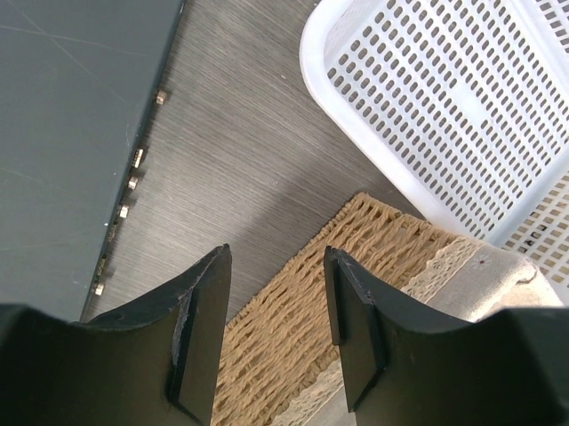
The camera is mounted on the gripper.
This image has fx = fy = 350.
Measured at the fingertips, my distance to the white perforated basket at column 449, row 90 is 278 mm.
